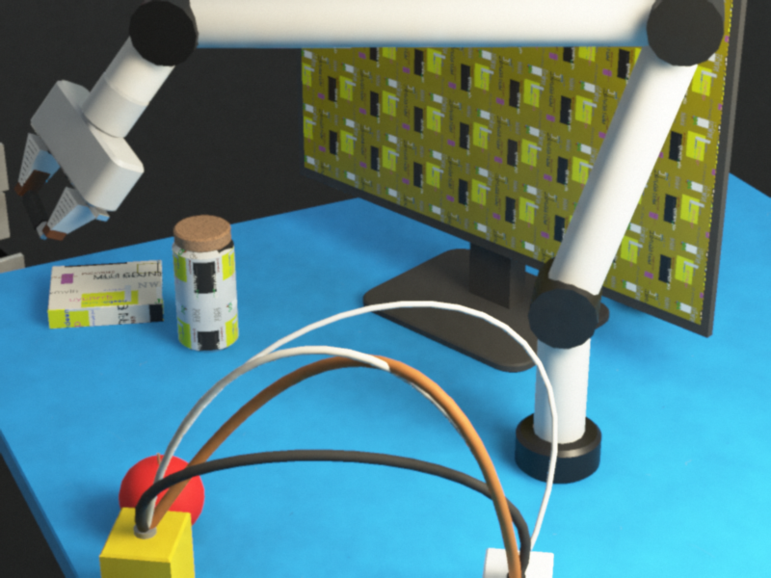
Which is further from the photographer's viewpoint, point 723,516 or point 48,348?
point 48,348

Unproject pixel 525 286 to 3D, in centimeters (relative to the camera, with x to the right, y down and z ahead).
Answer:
(14.9, -0.3, 178.9)

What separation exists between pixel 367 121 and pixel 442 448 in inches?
16.08

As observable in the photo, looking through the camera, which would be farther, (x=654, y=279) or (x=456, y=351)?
(x=456, y=351)

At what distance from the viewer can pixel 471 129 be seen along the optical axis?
1677 mm

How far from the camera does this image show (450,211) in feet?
5.708

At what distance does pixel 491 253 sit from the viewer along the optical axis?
1.734m

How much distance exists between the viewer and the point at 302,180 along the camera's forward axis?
4.226 m

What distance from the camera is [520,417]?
158.2 cm

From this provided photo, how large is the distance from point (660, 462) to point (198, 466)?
48.3 centimetres

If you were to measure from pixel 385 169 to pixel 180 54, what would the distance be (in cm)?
42.5

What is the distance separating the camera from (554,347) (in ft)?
4.676

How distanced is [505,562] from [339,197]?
2.882 m

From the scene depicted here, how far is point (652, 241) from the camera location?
1566 millimetres

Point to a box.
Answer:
(106, 294)

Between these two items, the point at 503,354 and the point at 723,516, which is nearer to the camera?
the point at 723,516

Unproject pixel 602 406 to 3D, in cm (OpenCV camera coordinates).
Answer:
(20.6, 11.1, 160.0)

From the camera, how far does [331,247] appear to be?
1894mm
